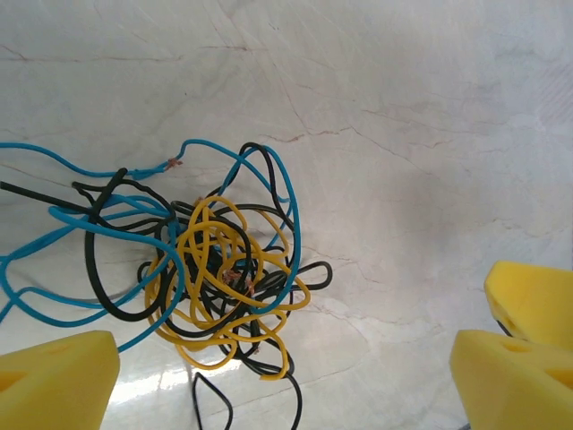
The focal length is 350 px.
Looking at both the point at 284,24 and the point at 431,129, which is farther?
the point at 431,129

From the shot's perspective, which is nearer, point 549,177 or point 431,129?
point 431,129

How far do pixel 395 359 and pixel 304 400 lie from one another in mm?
82

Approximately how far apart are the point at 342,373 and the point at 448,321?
0.394 ft

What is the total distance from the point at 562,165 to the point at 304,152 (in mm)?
397

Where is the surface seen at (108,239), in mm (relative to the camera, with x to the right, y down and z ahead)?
(-72, 10, 146)

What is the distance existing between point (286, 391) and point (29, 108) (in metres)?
0.18

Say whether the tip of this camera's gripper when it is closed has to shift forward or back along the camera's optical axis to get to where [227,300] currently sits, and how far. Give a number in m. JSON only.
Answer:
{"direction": "forward", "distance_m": 0.071}

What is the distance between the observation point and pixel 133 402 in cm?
15.3

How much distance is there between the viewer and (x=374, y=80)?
23.5 centimetres

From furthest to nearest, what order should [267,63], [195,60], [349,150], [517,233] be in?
[517,233] > [349,150] > [267,63] > [195,60]

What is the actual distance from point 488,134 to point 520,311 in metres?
0.21

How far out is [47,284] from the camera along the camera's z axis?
0.13 m

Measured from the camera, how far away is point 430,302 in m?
0.28

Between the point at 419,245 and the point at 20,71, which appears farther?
the point at 419,245

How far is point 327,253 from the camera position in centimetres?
21.4

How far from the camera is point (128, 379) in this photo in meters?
0.15

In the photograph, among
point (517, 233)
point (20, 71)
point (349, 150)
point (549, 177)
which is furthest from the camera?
point (549, 177)

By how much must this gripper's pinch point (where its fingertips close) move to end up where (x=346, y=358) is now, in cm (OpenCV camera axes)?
(4.1, 5.7, 13.3)

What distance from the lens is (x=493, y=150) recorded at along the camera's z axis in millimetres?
327

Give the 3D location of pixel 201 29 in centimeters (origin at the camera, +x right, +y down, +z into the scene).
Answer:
(-3.8, -8.9, 16.7)

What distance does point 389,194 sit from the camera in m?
0.25

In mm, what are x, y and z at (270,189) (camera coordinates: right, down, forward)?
(-6, -14, 186)

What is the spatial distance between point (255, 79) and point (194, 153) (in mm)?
53

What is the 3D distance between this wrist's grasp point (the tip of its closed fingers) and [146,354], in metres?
0.09

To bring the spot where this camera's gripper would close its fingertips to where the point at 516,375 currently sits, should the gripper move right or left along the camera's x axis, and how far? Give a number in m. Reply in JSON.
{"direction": "right", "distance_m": 0.046}

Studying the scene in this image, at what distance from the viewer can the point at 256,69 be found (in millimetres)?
184
